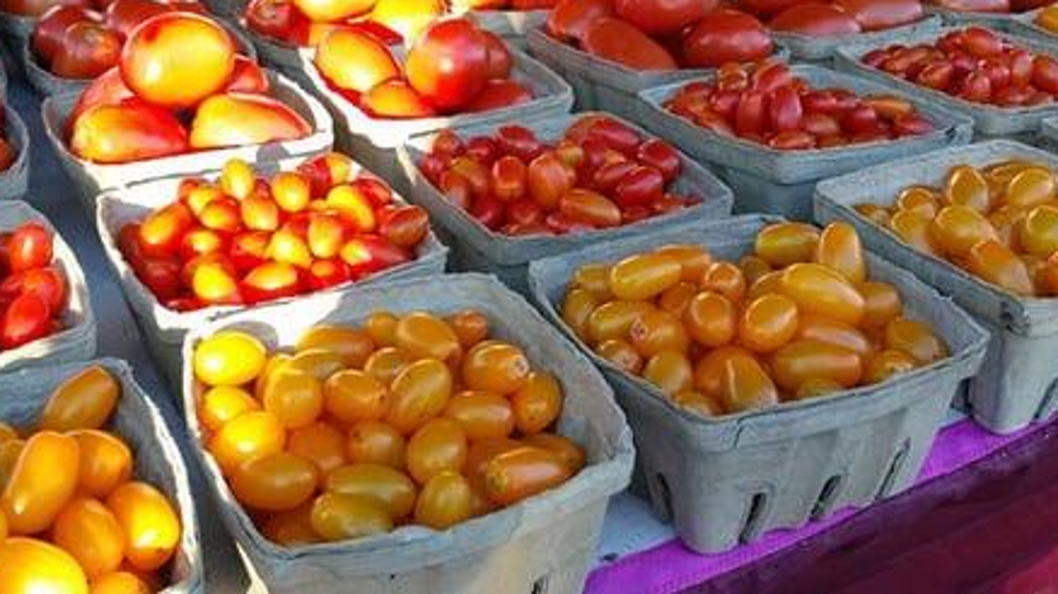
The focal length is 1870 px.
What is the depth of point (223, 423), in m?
0.613
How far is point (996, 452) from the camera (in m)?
0.693
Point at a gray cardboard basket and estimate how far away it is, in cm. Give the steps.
Position in the image: (781, 438)
Endpoints: (549, 317), (936, 428)
Size in pixels = √((936 - 549)² + (428 - 317)²) = 403 px
Real size ≈ 13.6 cm
Depth = focal length × real size / size in pixels = 1870 × 13.6 / 403 = 63.1 cm
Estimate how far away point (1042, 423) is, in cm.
70.3
